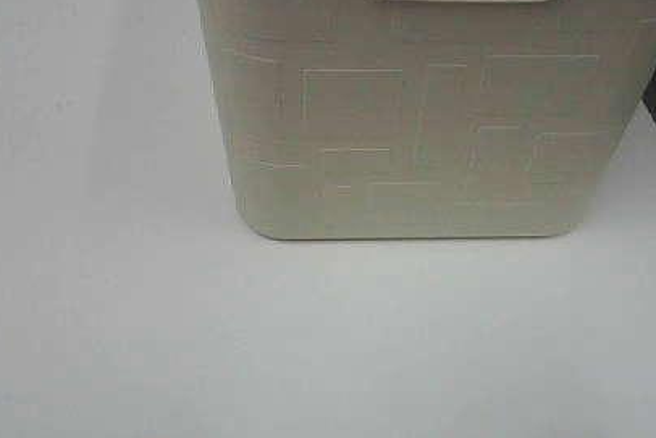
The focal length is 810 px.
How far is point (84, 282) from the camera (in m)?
0.405
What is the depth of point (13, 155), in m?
0.460
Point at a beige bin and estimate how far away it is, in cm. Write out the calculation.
Pixel: (449, 92)
Opposite edges: (214, 89), (643, 89)
Size in the image = 643 - 214 = 429 px
Real size ≈ 18.9 cm
Depth = focal length · real size / size in the image = 810 · 18.9 / 429 = 35.7 cm
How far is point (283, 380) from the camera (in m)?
0.375
